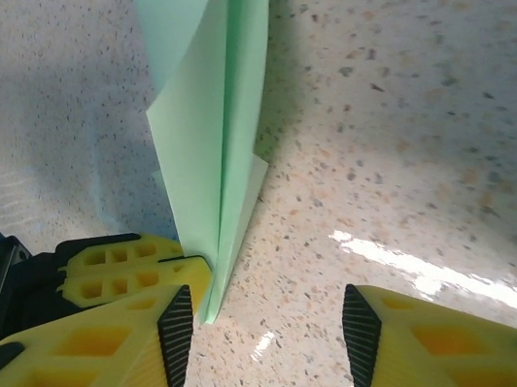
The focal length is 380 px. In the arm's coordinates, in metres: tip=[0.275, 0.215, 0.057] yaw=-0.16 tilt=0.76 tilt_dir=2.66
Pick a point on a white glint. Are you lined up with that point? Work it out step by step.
White glint: at (431, 276)
Where the gripper would land if lowered straight down: (367, 237)
Offset right in the picture ~ 0.021 m
Offset up in the picture ~ -0.007 m
Picture right, in the arm's axes = (cos(yaw), sin(yaw)) = (cos(-0.16), sin(-0.16)) = (0.987, -0.159)
Picture up, in the arm's axes = (-sin(yaw), cos(yaw)) = (0.159, 0.987)
Move = offset right * picture right + offset up * picture up = 0.021 * (0.987, -0.159) + (-0.007) * (0.159, 0.987) = (0.020, -0.010) m
New position = tip + move = (0.275, 0.215) + (0.020, -0.010) = (0.295, 0.205) m
Distance to move = sqrt(0.020**2 + (-0.010)**2) = 0.022 m
Lined up (within 0.02 m)? 0.022 >= 0.02, so no
